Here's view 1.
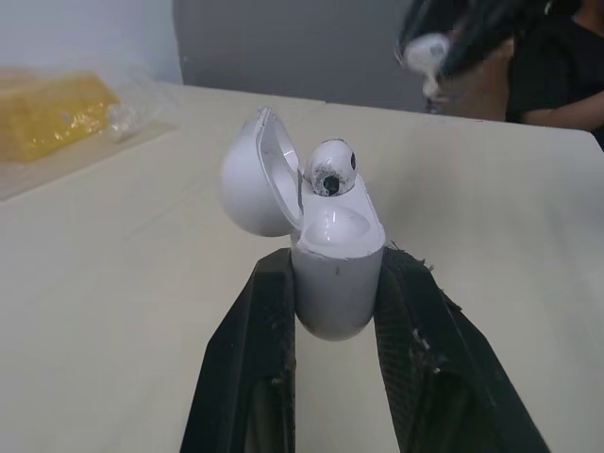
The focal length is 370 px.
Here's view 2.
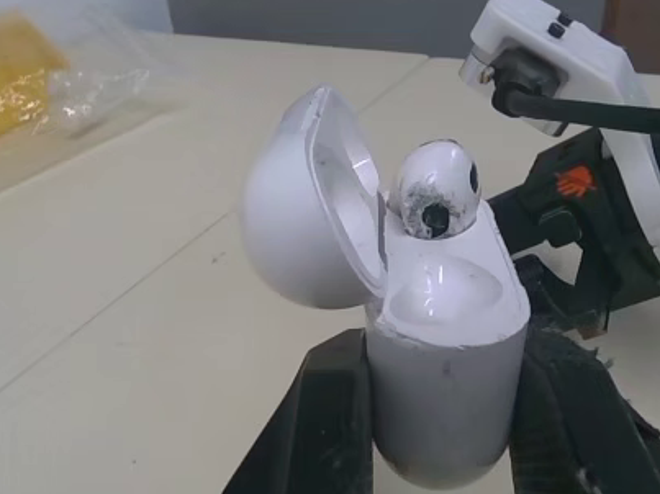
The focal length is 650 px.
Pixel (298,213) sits 3.0 in from the camera.
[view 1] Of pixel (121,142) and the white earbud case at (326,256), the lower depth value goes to the white earbud case at (326,256).
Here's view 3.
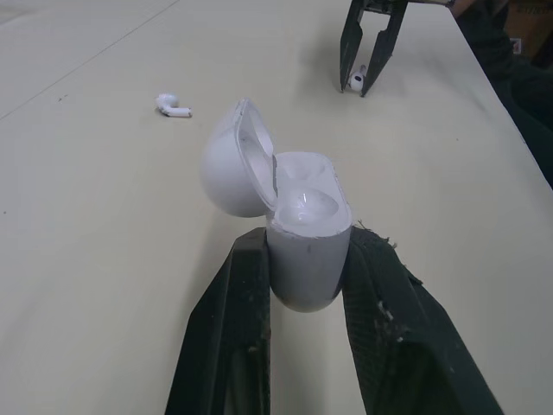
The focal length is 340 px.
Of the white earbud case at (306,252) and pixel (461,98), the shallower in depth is the white earbud case at (306,252).
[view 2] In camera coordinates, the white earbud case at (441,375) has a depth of 2.9 in.
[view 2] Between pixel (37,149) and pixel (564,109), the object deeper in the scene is pixel (37,149).
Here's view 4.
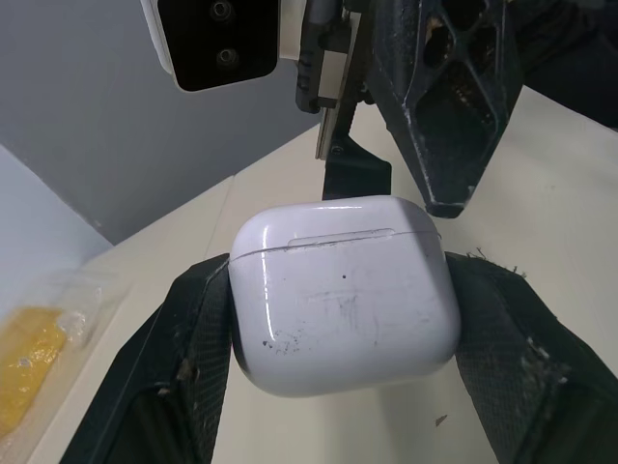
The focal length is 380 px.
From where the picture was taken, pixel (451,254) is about 3.5 in away.
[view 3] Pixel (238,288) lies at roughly 2.6 in from the camera.
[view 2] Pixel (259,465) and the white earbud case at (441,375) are 0.9 in apart.
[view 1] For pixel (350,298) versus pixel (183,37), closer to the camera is pixel (350,298).
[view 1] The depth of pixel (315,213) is 3.1 in.
